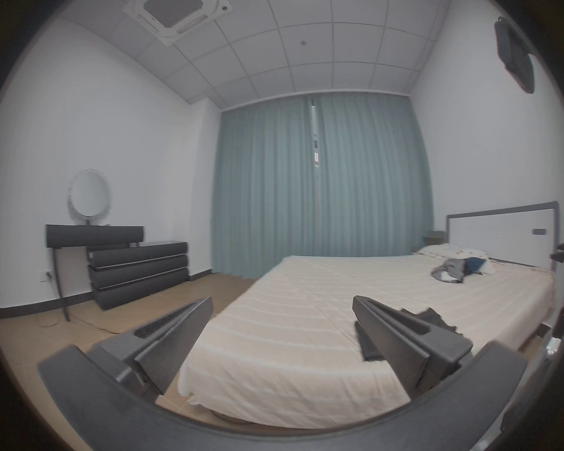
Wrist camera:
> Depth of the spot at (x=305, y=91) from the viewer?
The spot at (x=305, y=91) sits 197.1 centimeters from the camera.
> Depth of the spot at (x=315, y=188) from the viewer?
The spot at (x=315, y=188) sits 197.0 centimeters from the camera.
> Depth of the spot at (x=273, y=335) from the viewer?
The spot at (x=273, y=335) sits 39.1 centimeters from the camera.
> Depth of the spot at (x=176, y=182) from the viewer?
The spot at (x=176, y=182) sits 197.3 centimeters from the camera.
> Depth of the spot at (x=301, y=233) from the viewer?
The spot at (x=301, y=233) sits 200.3 centimeters from the camera.
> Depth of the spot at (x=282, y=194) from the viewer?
The spot at (x=282, y=194) sits 207.7 centimeters from the camera.
